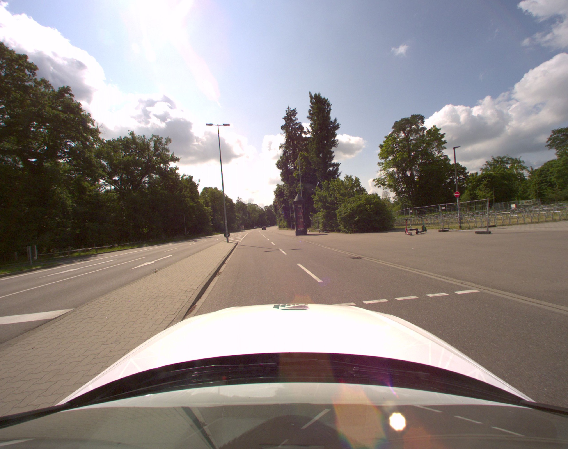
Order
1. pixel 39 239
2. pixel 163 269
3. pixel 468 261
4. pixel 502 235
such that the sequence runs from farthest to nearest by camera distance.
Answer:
1. pixel 39 239
2. pixel 502 235
3. pixel 163 269
4. pixel 468 261

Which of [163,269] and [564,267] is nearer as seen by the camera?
[564,267]

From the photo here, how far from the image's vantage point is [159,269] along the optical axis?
29.0 feet

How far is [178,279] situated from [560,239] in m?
14.6

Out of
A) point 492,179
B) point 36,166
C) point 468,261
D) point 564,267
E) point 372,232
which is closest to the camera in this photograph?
point 564,267

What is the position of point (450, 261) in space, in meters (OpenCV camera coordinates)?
(5.43, 1.25, 7.11)

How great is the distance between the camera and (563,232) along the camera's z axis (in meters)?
9.96

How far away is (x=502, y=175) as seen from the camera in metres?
74.6

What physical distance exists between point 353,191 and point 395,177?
22.8 meters

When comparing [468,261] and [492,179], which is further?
[492,179]

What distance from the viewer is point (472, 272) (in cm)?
568

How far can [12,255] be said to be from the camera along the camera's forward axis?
19423mm

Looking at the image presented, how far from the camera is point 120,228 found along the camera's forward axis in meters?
34.3

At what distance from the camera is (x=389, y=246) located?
11.5 metres

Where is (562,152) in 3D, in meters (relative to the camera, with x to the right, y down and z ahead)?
(57.96, -14.83, 44.91)

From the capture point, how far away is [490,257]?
7.00m

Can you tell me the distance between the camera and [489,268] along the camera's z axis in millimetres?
5913

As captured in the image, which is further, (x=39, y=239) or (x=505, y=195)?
(x=505, y=195)

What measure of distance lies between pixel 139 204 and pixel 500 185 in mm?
102609

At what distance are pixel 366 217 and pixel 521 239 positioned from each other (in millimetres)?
11839

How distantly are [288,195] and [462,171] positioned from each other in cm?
5222

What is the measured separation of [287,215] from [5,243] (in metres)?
51.1

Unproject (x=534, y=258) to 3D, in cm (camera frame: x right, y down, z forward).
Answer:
(739, 104, 637)
